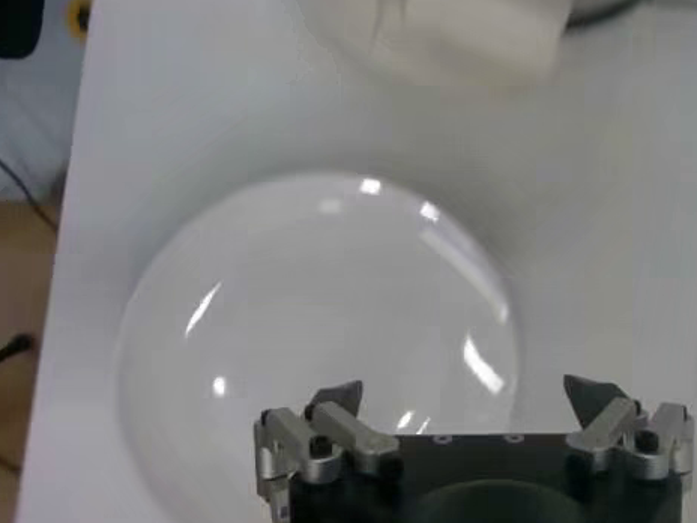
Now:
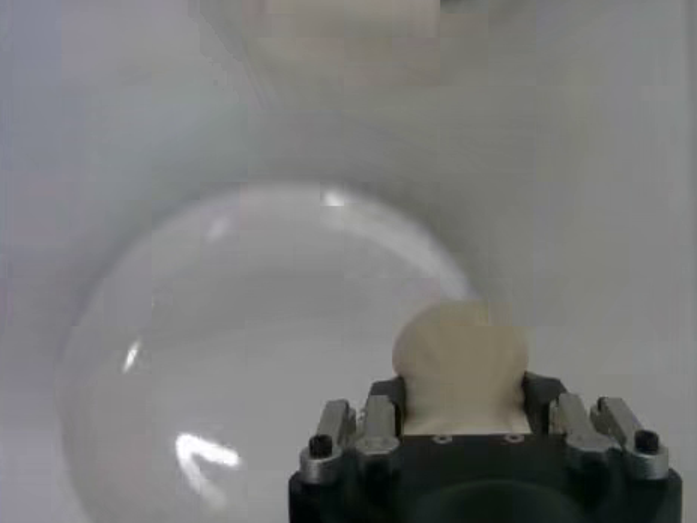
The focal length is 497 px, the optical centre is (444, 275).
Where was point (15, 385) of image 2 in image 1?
[77, 324]
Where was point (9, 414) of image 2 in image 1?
[69, 350]
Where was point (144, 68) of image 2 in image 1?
[235, 37]
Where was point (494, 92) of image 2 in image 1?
[558, 111]
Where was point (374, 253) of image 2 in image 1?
[427, 249]
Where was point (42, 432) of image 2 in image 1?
[97, 371]
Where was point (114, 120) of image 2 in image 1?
[200, 84]
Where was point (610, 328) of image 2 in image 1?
[626, 349]
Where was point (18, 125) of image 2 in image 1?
[110, 75]
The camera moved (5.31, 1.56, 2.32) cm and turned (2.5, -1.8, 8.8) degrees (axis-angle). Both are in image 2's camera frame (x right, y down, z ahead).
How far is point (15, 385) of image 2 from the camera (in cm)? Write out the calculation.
Same point in image 1: (77, 324)
Lens distortion: small
Corrected for the turn = (77, 324) rotated by (-2.5, 1.8, -8.8) degrees = (111, 398)
Disparity in x = 111 − 15 = 96 px
Pixels from centre = 111 − 444 = -333 px
Depth = (focal length × move right − pixels from centre × move ahead) ÷ disparity = (497 × 5.31 − (-333) × 2.32) ÷ 96 = (2639.07 − (-772.56)) ÷ 96 = 3411.63 ÷ 96 = 35.5 cm
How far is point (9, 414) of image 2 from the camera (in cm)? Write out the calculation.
Same point in image 1: (69, 350)
Lens distortion: small
Corrected for the turn = (69, 350) rotated by (-2.5, 1.8, -8.8) degrees = (107, 425)
Disparity in x = 107 − 9 = 98 px
Pixels from centre = 107 − 444 = -337 px
Depth = (focal length × move right − pixels from centre × move ahead) ÷ disparity = (497 × 5.31 − (-337) × 2.32) ÷ 98 = (2639.07 − (-781.84)) ÷ 98 = 3420.91 ÷ 98 = 34.9 cm
